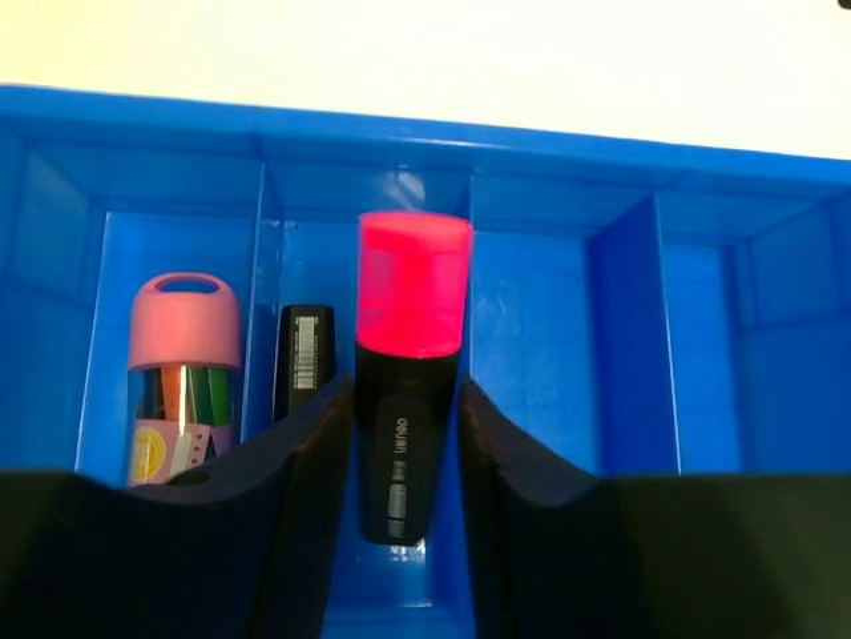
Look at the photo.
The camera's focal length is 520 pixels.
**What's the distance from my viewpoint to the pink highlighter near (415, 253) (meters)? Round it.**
0.12 meters

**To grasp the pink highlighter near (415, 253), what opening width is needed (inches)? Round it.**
1 inch

